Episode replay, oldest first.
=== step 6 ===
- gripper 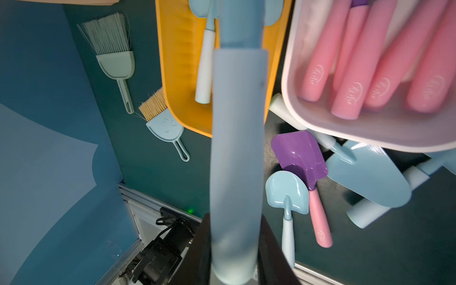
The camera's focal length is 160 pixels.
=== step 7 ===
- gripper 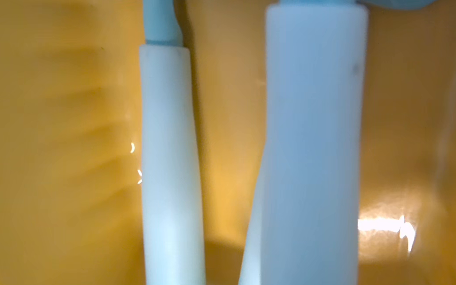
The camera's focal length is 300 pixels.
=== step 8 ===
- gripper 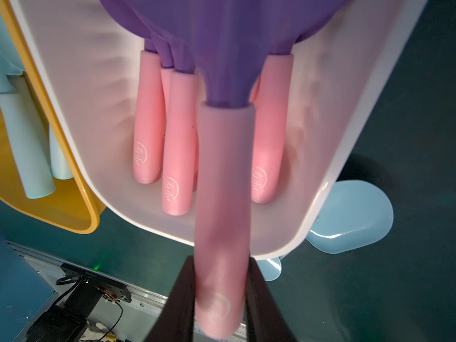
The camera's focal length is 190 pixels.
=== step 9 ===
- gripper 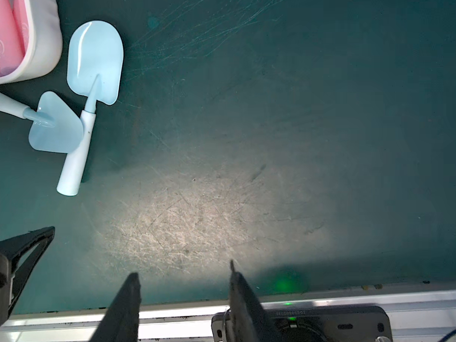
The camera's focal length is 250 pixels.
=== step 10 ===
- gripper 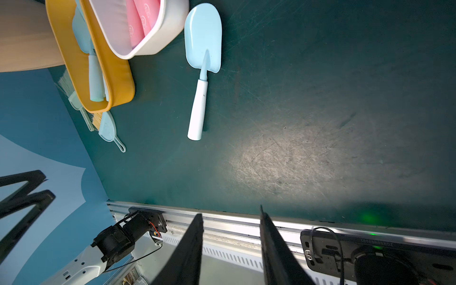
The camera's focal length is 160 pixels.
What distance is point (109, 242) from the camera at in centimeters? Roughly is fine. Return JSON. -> {"answer_cm": 45}
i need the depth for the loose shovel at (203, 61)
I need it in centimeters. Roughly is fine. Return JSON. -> {"answer_cm": 26}
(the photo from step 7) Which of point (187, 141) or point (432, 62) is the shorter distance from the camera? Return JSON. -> {"answer": "point (432, 62)"}
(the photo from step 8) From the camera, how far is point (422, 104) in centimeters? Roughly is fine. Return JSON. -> {"answer_cm": 13}
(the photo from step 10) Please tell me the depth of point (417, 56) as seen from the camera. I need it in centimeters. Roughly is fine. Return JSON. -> {"answer_cm": 15}
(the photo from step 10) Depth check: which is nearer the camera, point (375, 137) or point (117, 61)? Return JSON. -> {"answer": "point (375, 137)"}
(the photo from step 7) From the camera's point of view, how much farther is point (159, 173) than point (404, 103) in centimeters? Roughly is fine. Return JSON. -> {"answer_cm": 3}
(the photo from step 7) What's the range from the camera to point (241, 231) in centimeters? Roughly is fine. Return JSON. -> {"answer_cm": 14}
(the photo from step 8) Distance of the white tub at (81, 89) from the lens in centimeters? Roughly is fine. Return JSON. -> {"answer_cm": 11}
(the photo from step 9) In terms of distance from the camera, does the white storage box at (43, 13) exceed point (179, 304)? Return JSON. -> {"answer": false}
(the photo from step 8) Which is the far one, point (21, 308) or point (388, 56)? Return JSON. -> {"answer": "point (21, 308)"}
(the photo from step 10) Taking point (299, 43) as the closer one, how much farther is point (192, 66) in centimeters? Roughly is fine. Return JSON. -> {"answer_cm": 8}
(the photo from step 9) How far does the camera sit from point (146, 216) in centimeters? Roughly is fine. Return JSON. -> {"answer_cm": 32}
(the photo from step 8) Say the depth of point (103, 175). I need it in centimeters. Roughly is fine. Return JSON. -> {"answer_cm": 14}
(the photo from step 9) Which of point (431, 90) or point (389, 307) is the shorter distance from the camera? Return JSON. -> {"answer": "point (431, 90)"}
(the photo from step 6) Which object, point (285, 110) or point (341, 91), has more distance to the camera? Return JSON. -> {"answer": "point (285, 110)"}
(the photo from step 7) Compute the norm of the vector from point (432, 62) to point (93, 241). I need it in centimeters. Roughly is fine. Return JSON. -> {"answer_cm": 14}
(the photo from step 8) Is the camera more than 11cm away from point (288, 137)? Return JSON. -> {"answer": true}
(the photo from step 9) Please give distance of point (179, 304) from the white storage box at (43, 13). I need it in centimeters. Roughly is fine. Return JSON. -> {"answer_cm": 37}
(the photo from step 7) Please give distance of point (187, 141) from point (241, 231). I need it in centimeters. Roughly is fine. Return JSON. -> {"answer_cm": 5}
